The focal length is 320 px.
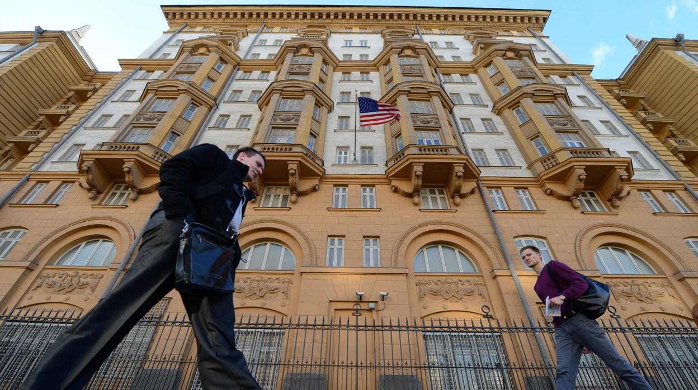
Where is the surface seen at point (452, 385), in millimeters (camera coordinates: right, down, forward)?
(3517, 6456, 10953)

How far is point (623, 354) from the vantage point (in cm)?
1155

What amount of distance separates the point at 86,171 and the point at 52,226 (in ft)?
9.71

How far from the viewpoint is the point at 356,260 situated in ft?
47.0

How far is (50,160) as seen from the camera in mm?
18906

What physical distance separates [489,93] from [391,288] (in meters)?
19.2

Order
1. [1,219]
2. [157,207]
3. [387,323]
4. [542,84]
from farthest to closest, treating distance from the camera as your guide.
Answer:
[542,84] > [1,219] > [387,323] > [157,207]

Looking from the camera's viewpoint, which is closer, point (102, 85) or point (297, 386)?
point (297, 386)

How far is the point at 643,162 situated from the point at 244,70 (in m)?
29.6

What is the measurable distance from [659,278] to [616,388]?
7.23m

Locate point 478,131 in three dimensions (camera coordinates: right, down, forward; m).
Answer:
(8.75, -4.33, 21.83)

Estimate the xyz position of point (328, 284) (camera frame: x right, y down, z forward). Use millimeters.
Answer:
(-874, 3719, 13469)

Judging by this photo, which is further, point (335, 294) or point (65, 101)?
point (65, 101)

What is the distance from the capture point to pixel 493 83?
25.3 meters

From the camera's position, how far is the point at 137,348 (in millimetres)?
10555

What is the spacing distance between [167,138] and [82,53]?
22.0 meters

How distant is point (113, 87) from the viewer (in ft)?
85.4

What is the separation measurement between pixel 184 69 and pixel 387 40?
18.3 m

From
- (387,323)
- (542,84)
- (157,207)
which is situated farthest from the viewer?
(542,84)

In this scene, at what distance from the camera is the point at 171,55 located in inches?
1201

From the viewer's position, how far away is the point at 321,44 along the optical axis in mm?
28062

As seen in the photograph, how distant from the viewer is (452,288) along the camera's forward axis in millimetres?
13711

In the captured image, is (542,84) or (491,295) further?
(542,84)
